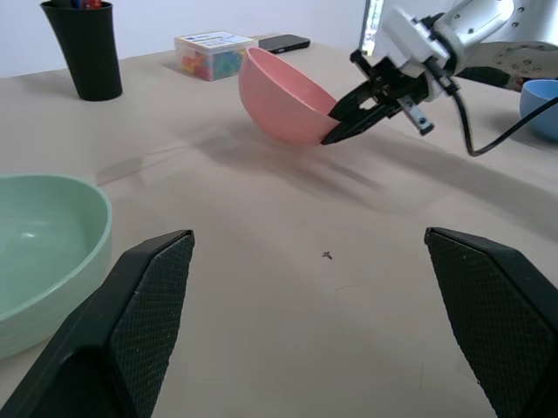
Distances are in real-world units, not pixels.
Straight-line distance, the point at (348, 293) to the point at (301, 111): 183 mm.
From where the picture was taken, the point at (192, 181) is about 355 mm away.
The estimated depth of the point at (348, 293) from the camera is 246 mm.
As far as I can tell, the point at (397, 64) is 306 mm from the camera.
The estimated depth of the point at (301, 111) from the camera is 336 mm.
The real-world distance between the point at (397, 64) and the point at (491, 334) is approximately 290 mm.
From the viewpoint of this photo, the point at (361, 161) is 398 mm away.
